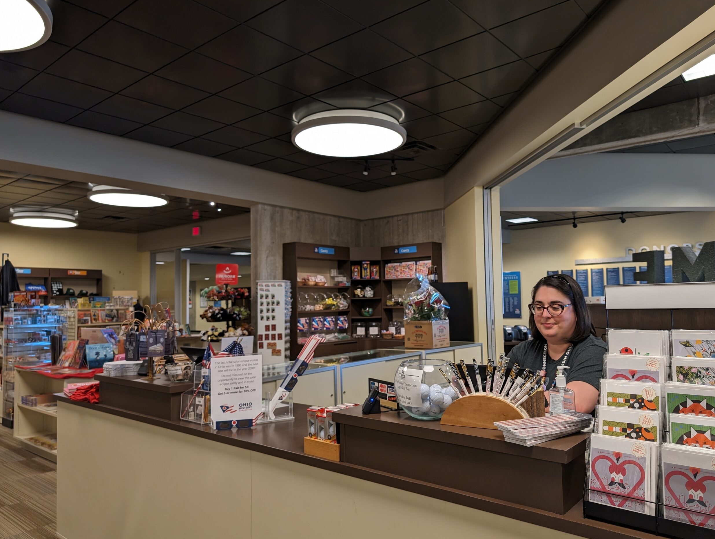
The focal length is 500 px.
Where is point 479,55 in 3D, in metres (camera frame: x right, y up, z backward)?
(0.98, 1.71, -4.01)

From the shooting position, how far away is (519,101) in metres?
4.86

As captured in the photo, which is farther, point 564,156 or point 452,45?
point 564,156

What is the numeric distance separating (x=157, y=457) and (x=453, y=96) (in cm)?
395

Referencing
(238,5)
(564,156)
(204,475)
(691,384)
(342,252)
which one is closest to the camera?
(691,384)

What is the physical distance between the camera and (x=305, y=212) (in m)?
8.14

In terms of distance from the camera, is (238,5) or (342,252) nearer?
(238,5)

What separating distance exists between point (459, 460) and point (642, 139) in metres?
5.16

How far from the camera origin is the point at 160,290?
12536 mm

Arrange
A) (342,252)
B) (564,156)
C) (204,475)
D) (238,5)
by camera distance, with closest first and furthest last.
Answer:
(204,475) → (238,5) → (564,156) → (342,252)

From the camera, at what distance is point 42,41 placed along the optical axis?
332 cm

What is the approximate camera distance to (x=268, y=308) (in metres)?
7.17

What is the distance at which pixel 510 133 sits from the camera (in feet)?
16.7

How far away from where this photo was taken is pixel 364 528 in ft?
6.12

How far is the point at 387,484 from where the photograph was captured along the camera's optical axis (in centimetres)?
177

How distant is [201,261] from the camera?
12.6m

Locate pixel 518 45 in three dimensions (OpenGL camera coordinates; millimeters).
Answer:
(1244, 1726, -3865)

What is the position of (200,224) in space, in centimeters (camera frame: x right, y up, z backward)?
(-336, 96, -1080)

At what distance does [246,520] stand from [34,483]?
3.76 meters

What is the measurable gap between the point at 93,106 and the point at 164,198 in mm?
3152

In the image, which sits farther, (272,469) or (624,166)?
(624,166)

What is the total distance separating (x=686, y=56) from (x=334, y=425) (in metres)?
2.90

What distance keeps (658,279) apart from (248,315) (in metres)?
4.95
